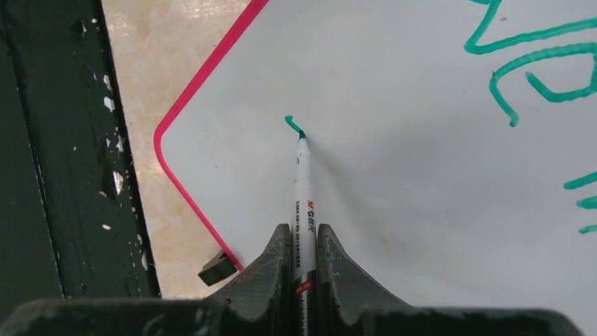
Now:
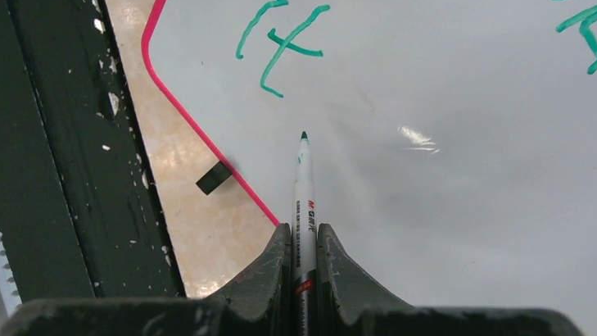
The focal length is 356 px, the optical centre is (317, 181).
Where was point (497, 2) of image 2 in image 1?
[522, 193]
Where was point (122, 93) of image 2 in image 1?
[127, 173]
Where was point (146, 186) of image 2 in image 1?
[146, 267]
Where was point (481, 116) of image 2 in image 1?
[495, 279]
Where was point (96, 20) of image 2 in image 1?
[106, 98]
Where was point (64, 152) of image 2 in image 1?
[62, 230]
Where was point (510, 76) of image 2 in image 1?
[528, 255]
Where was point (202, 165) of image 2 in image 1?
[204, 249]
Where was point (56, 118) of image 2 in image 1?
[56, 195]
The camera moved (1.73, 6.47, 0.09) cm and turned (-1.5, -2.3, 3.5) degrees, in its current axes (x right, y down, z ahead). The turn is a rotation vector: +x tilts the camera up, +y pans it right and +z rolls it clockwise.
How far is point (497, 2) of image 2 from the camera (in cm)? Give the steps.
Match in image 1: (522, 193)
Lens distortion: small
With the camera's turn undone = (522, 193) rotated by (1.5, 2.3, -3.5) degrees = (542, 171)
Disparity in y = 171 − 2 = 169 px
Pixels from centre = 171 − 181 = -10 px
Depth = (focal length × move down − pixels from centre × move ahead) ÷ disparity = (356 × 6.47 − (-10) × 0.09) ÷ 169 = (2303.32 − (-0.9)) ÷ 169 = 2304.22 ÷ 169 = 13.6 cm
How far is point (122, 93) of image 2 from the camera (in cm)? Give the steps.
Match in image 1: (127, 173)
Lens distortion: small
With the camera's turn undone = (127, 173) rotated by (1.5, 2.3, -3.5) degrees = (144, 175)
Disparity in y = 175 − 93 = 82 px
Pixels from centre = 175 − 181 = -6 px
Depth = (focal length × move down − pixels from centre × move ahead) ÷ disparity = (356 × 6.47 − (-6) × 0.09) ÷ 82 = (2303.32 − (-0.54)) ÷ 82 = 2303.86 ÷ 82 = 28.1 cm
